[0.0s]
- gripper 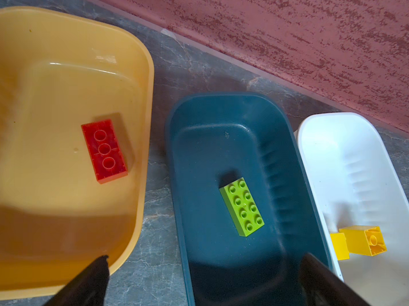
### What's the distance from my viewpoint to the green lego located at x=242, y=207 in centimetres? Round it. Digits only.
25

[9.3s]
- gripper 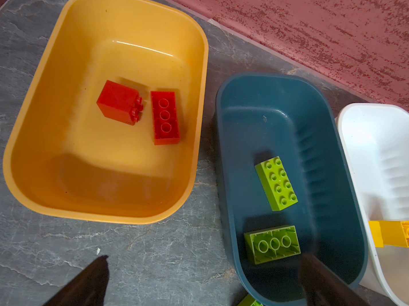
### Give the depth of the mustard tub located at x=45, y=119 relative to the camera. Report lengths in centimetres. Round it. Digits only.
20

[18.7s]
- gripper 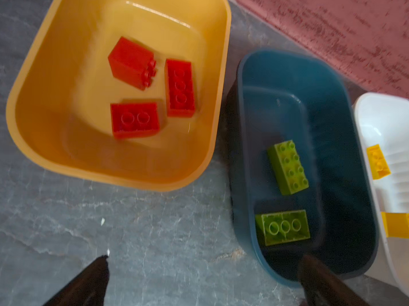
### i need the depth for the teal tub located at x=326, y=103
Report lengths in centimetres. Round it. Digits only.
28

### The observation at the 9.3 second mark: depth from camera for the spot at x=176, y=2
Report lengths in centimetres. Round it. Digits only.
36

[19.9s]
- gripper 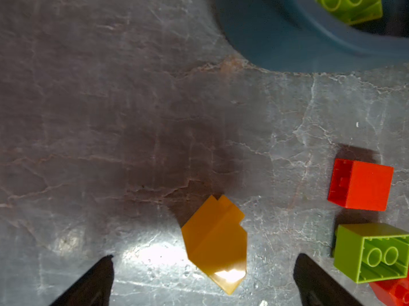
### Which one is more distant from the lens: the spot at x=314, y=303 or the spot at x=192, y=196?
spot at x=192, y=196

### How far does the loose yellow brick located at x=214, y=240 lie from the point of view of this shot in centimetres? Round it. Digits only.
10

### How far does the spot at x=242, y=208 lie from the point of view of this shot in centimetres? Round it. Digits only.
13

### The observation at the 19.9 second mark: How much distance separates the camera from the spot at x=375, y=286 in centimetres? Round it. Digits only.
16

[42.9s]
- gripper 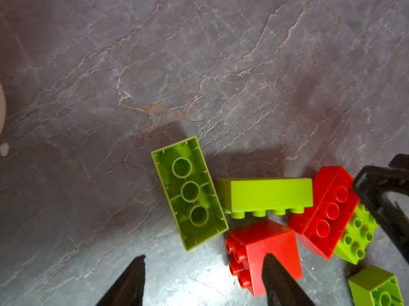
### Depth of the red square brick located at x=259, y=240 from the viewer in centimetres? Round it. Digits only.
13

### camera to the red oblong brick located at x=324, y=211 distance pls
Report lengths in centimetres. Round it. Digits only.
15

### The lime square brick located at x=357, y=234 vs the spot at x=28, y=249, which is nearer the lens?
spot at x=28, y=249

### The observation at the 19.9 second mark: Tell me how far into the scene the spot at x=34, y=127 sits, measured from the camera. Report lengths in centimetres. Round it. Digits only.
10

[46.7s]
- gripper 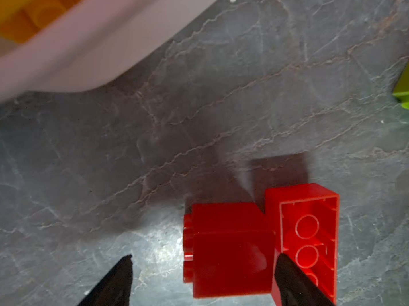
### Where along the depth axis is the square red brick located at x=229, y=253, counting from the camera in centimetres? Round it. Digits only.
9

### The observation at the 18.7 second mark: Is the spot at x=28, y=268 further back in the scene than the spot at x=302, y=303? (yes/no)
no

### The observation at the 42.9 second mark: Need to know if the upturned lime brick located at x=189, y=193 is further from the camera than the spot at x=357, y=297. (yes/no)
no

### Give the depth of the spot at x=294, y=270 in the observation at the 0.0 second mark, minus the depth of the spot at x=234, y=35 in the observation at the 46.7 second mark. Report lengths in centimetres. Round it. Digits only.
14

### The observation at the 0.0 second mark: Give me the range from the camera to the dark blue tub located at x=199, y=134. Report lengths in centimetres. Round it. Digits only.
28

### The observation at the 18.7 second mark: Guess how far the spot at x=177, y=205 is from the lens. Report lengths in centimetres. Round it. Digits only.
23

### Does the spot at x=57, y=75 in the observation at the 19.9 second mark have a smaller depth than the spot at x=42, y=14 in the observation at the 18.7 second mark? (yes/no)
yes

